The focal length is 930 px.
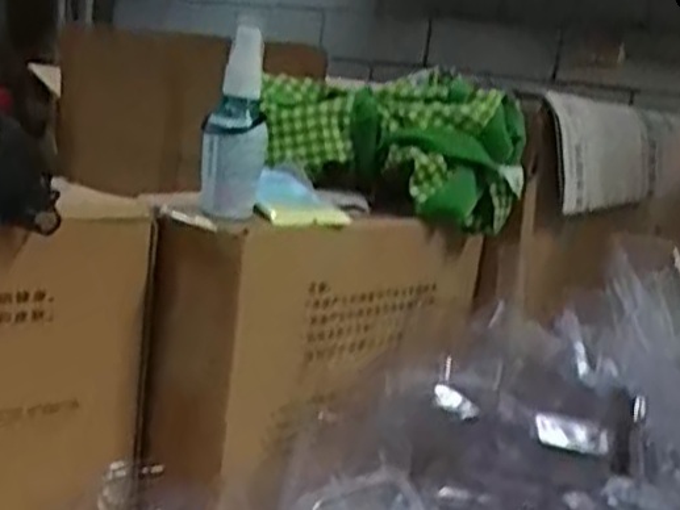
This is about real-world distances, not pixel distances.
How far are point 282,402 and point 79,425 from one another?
0.126 metres

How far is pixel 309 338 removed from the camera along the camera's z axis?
607 mm

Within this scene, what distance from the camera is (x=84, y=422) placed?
56.2 cm

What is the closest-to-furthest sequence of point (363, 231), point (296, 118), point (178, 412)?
point (178, 412) → point (363, 231) → point (296, 118)

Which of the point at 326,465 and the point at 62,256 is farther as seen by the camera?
the point at 326,465

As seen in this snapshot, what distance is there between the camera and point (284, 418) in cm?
59.6

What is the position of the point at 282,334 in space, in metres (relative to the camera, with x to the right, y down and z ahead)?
(-0.036, 0.050, 0.586)

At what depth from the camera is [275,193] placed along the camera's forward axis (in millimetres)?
613

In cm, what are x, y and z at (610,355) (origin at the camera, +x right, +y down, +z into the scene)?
(19.0, 7.0, 65.3)

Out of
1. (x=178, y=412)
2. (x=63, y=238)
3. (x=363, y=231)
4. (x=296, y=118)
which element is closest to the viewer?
(x=63, y=238)

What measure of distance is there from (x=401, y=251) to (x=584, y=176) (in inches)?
7.02

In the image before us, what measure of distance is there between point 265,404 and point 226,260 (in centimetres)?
10.0

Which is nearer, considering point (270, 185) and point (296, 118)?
point (270, 185)

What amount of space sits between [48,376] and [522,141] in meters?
0.381

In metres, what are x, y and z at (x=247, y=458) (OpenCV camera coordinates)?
(-0.057, 0.126, 0.582)

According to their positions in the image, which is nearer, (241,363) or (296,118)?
(241,363)

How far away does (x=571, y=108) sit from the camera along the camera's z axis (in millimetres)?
739

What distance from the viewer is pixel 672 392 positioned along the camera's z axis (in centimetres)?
65.1

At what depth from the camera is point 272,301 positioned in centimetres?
57.0

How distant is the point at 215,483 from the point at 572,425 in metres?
0.265

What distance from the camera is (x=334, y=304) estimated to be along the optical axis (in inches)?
24.45

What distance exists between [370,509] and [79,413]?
0.184 meters

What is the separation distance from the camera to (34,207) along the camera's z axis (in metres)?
0.495
